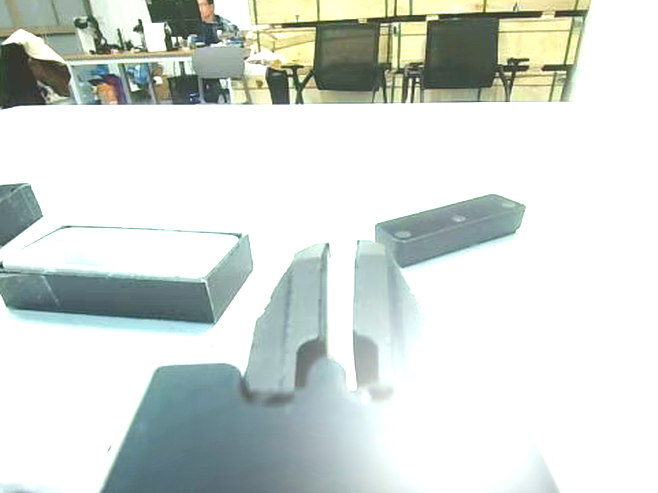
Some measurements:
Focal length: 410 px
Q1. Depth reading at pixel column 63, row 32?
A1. 4.76 metres

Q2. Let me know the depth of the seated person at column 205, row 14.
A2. 3.90 metres

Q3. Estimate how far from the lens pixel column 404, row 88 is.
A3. 2.75 metres

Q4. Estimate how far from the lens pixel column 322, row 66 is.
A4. 2.82 metres

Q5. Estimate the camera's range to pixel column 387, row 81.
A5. 2.89 metres

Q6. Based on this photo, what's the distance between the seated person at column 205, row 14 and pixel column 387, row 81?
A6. 2.10 metres

